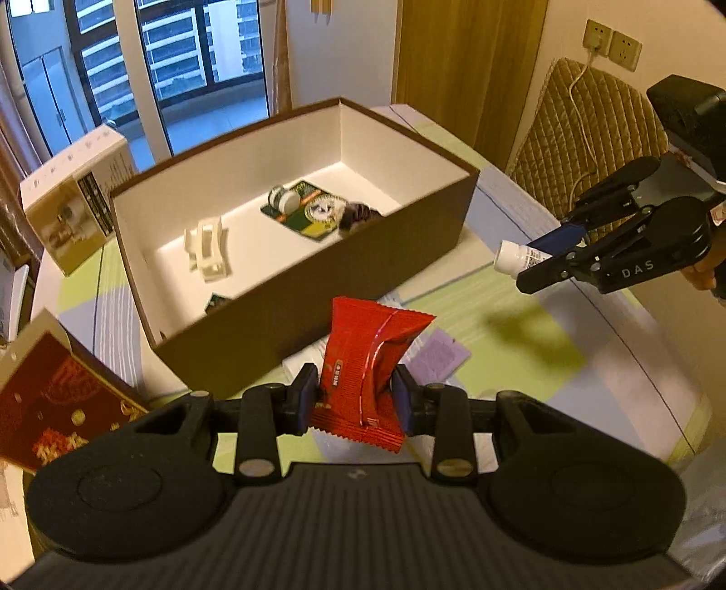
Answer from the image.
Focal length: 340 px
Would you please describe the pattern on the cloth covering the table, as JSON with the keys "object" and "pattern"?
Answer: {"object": "tablecloth", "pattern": "coloured checks"}
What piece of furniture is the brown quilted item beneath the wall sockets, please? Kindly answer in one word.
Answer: Chair
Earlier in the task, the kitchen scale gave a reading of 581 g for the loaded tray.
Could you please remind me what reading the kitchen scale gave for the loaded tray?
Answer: The kitchen scale gave a reading of 581 g for the loaded tray.
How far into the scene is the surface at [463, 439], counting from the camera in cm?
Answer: It's 7.0 cm away.
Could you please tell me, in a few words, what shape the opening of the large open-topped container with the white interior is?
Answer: Roughly rectangular
